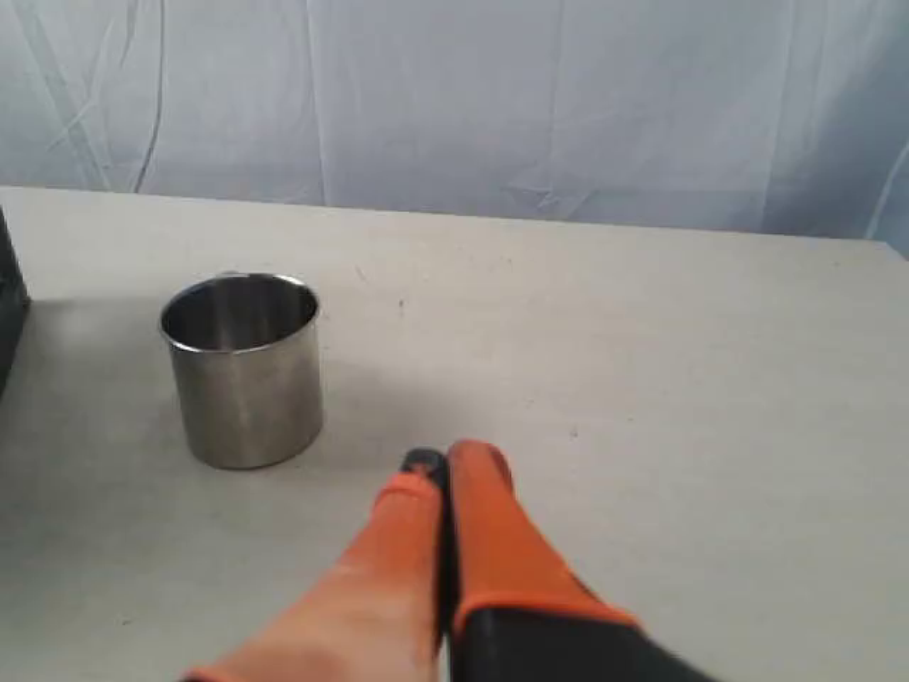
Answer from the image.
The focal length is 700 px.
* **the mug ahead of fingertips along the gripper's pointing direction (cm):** 22.5
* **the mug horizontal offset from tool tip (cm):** left 10.3
